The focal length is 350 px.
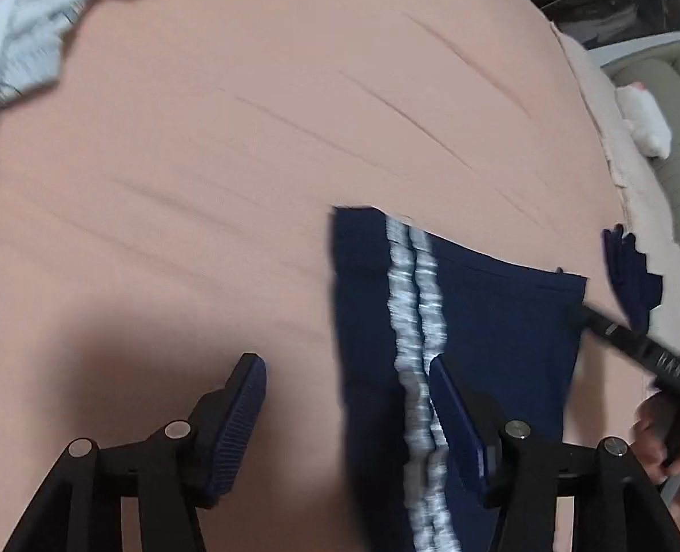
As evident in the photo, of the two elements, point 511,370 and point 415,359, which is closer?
point 415,359

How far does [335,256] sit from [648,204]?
85.5 centimetres

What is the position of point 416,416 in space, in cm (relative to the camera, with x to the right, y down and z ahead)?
(3.2, 5.9, 13.7)

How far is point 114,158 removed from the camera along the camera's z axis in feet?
0.328

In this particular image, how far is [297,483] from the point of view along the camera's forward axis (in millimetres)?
110

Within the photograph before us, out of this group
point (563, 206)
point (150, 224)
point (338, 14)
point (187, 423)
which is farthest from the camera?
point (563, 206)

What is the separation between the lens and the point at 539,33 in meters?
0.580

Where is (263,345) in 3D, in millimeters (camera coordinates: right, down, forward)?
(-26, 24, 117)

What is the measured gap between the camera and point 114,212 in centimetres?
9.7

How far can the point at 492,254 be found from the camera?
20.2 cm

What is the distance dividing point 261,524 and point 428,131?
216mm

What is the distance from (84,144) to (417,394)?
6.39 inches

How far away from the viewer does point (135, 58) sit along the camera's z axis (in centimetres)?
10.8

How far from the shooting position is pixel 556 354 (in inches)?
8.30

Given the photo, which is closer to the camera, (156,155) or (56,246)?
(56,246)

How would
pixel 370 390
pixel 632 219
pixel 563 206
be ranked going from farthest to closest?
pixel 632 219 → pixel 563 206 → pixel 370 390

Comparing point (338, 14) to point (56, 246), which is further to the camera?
point (338, 14)

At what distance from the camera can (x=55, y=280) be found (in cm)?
8.3

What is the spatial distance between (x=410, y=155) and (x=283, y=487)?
0.168 meters

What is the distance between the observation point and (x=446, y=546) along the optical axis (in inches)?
4.94

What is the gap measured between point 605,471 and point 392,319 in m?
0.105

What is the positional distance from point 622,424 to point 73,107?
0.573 metres

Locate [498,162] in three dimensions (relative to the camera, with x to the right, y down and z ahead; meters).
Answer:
(0.120, -0.086, 0.238)
